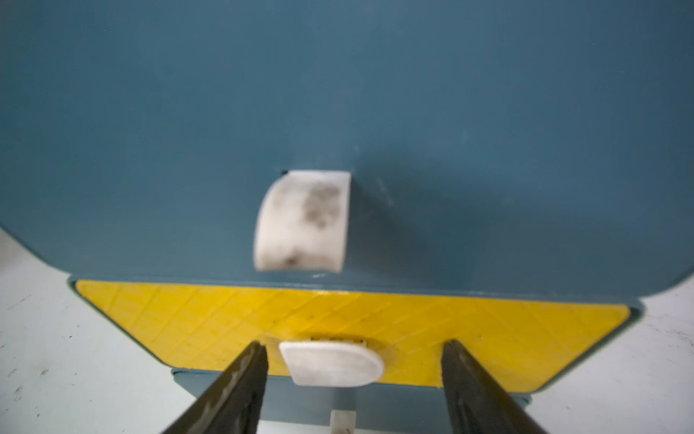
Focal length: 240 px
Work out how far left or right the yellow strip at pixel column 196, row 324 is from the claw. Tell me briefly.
6.2 cm to the left, roughly.
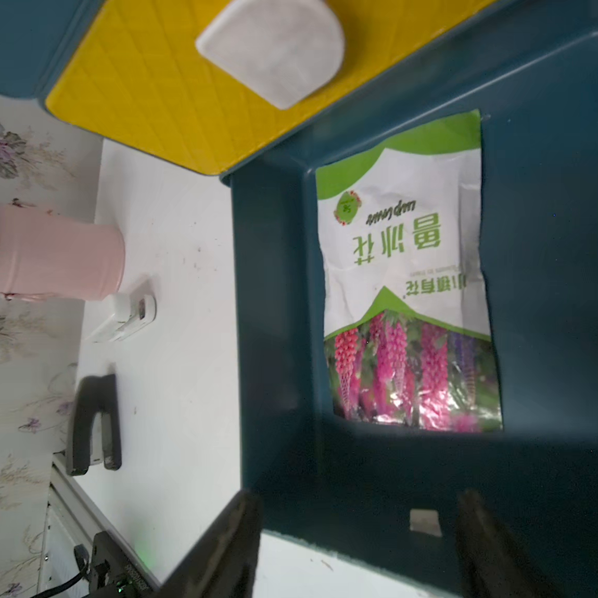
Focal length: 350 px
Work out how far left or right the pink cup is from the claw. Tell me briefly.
32.4 cm to the left, roughly.
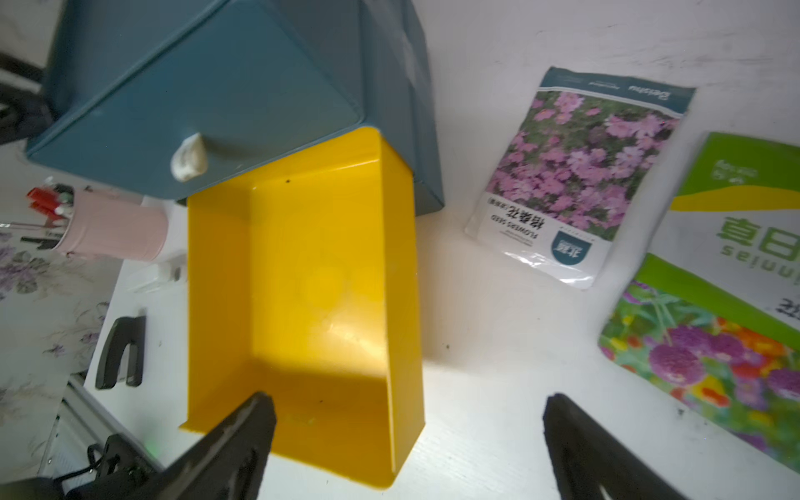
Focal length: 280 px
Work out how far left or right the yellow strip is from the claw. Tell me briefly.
22.8 cm to the right, roughly.
